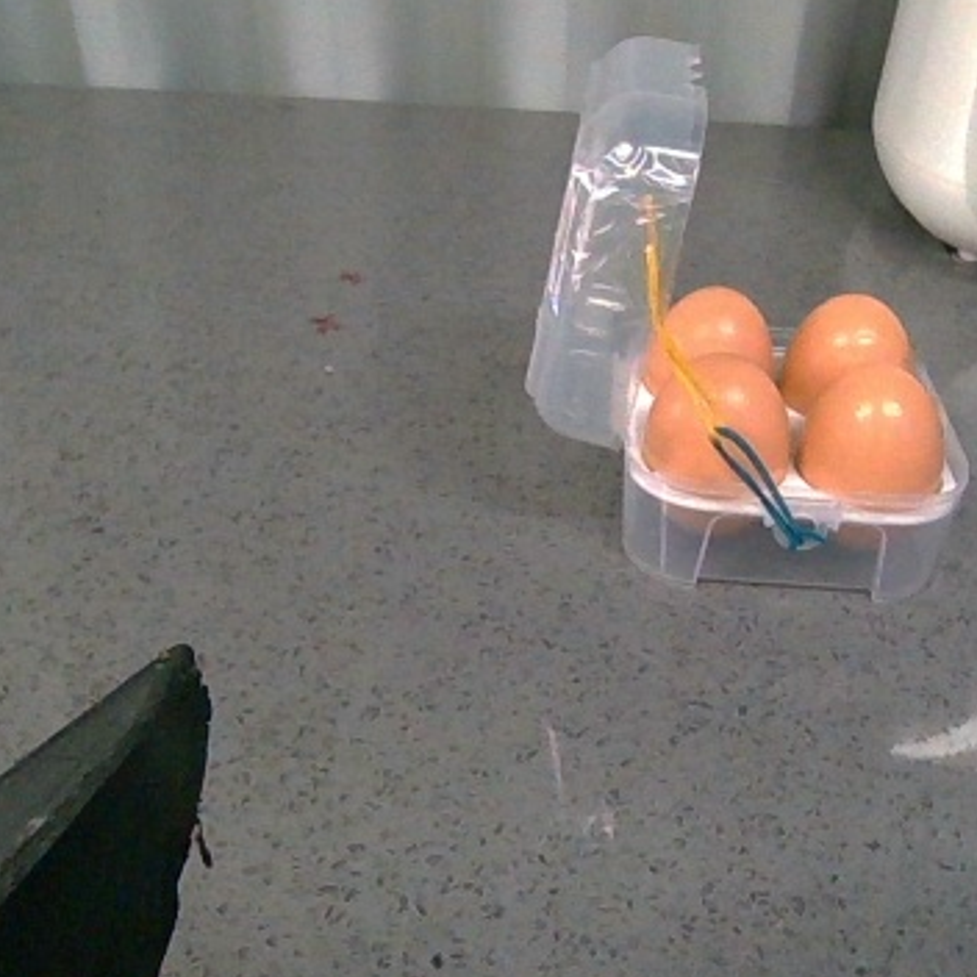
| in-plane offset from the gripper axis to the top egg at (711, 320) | 3.9 cm to the right / 6.6 cm down. |
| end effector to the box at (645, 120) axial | 20.4 cm. |
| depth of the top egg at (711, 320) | 34.3 cm. |
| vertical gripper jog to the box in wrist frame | 0.4 cm up. |
